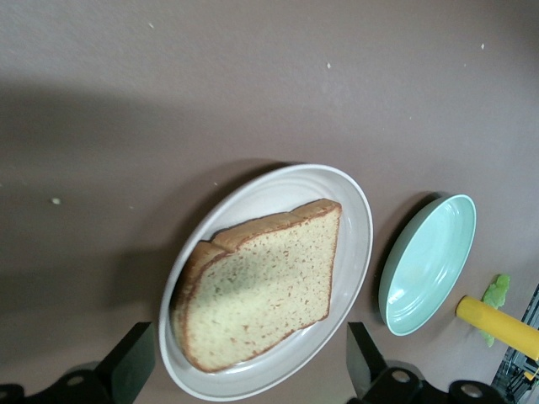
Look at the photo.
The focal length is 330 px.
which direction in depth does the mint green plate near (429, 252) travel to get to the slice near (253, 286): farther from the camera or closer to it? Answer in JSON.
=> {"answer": "closer"}
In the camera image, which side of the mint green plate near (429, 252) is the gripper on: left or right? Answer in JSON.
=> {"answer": "left"}
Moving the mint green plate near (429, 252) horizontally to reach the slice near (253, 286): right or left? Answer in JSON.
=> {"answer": "left"}
